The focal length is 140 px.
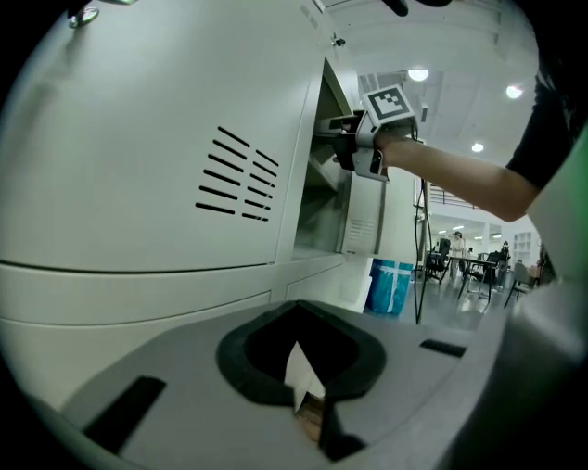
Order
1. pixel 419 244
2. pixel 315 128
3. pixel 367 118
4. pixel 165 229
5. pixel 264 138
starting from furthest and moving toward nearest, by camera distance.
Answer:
pixel 419 244, pixel 315 128, pixel 367 118, pixel 264 138, pixel 165 229

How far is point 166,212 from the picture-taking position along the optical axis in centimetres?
6.1

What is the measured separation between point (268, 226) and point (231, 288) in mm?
64

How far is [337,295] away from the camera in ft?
1.30

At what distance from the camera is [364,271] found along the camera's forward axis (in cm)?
40.9

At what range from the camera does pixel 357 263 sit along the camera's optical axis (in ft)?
1.34

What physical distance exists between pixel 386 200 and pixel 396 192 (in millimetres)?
45

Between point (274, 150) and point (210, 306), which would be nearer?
point (210, 306)

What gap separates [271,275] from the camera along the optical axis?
0.462ft

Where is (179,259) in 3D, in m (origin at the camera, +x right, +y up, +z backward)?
(-0.068, -0.014, -0.070)

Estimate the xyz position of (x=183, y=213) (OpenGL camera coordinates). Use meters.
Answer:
(-0.065, 0.013, -0.069)

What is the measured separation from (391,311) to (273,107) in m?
1.80

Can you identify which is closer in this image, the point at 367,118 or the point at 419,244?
the point at 367,118

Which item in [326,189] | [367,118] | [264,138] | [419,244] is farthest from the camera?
[326,189]

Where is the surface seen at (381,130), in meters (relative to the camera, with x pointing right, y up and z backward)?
(0.139, 0.167, -0.171)

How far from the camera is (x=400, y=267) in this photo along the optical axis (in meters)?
1.20

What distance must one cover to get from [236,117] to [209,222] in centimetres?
8.1

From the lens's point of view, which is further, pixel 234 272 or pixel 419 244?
pixel 419 244

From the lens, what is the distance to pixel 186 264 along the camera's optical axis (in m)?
0.07

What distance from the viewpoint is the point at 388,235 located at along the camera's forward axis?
346mm

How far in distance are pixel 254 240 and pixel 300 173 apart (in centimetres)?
9.7

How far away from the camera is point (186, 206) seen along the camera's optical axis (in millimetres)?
70

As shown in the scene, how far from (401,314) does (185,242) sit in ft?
6.22
